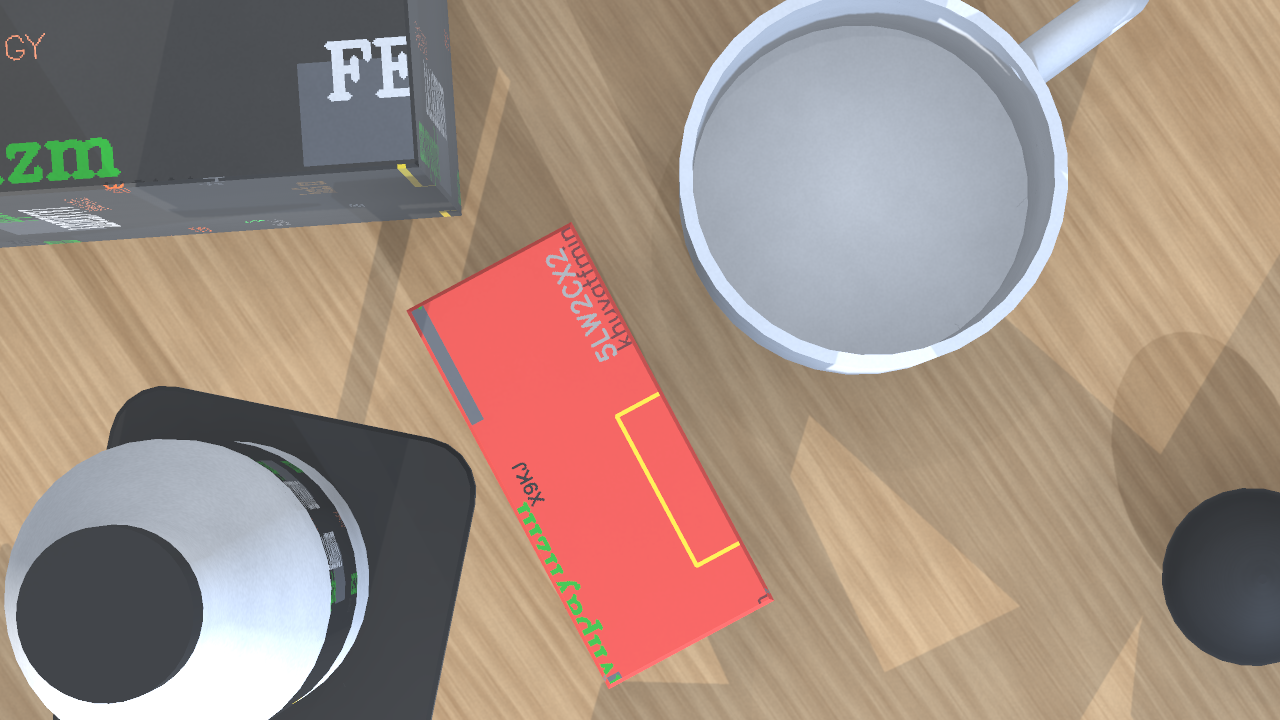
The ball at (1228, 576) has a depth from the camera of 113.1 centimetres.
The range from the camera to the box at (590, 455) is 99.0 centimetres.
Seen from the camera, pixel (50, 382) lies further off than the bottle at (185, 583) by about 36.7 centimetres.
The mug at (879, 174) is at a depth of 117.1 centimetres.
